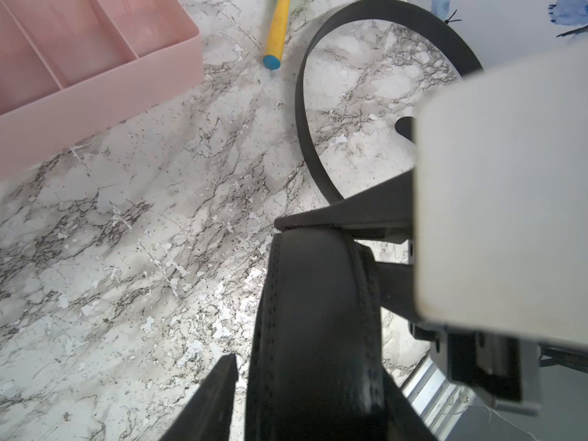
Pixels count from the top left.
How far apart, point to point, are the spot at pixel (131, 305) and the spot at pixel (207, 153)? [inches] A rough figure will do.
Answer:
Around 7 in.
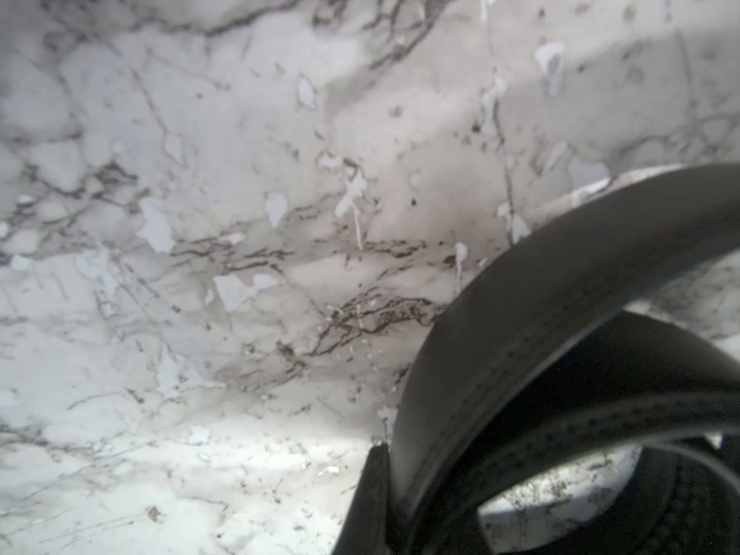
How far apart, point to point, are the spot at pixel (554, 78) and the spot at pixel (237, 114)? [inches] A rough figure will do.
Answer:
Around 3 in.
